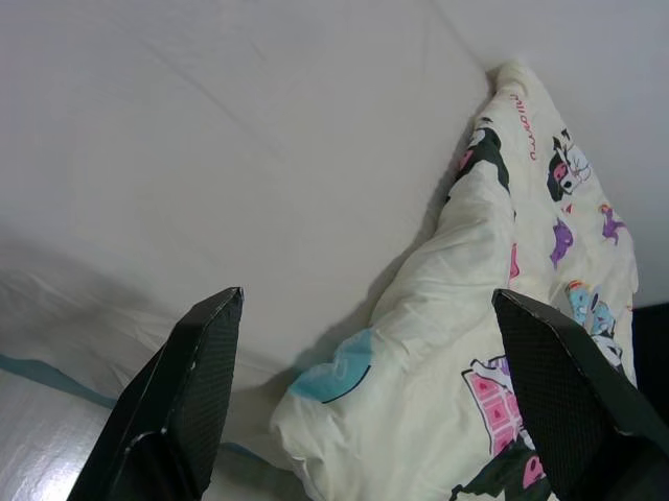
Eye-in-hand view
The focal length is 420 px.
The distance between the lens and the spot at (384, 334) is 13 in.
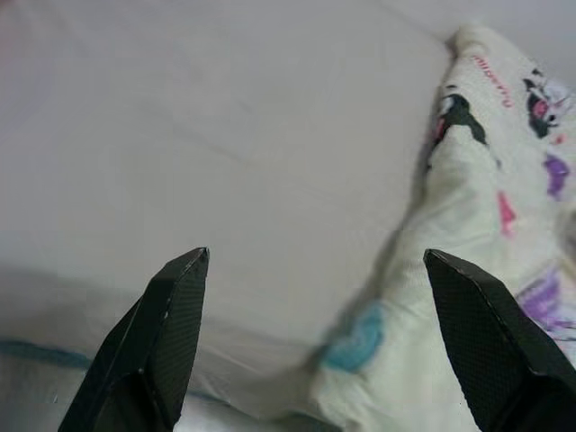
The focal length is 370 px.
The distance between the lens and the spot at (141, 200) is 14 in.
